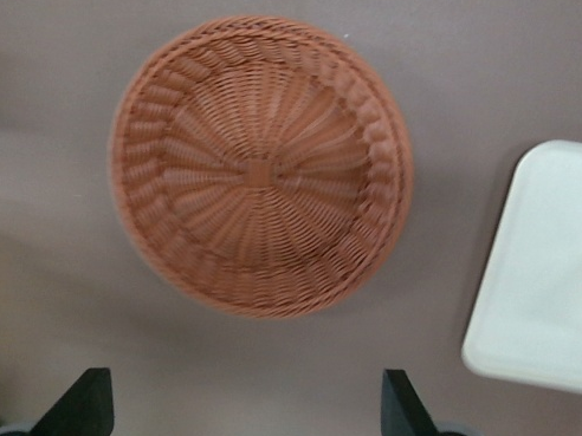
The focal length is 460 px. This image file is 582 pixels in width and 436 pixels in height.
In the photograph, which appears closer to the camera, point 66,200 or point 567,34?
point 567,34

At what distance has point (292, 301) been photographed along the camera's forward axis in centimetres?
47.7

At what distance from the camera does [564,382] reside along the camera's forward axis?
1.689 ft

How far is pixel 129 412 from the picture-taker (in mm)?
608

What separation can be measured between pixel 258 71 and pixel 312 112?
6.6cm

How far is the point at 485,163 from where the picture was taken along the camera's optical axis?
0.459 m

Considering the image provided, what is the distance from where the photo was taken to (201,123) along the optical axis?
18.49 inches

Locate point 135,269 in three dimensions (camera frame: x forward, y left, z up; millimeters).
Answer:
(543, 186, -62)

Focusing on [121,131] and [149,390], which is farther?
[149,390]

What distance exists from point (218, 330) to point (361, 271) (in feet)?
0.681

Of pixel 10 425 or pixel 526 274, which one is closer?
pixel 526 274

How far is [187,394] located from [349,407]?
209 mm

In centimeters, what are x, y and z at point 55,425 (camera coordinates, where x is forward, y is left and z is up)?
(11.2, 5.9, -5.2)

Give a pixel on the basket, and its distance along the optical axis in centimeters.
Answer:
(258,164), 47.3 centimeters

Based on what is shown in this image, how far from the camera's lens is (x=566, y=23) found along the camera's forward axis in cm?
41.5

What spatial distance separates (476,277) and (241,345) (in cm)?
28.2

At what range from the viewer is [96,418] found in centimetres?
13.4

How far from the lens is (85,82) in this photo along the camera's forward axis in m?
0.483
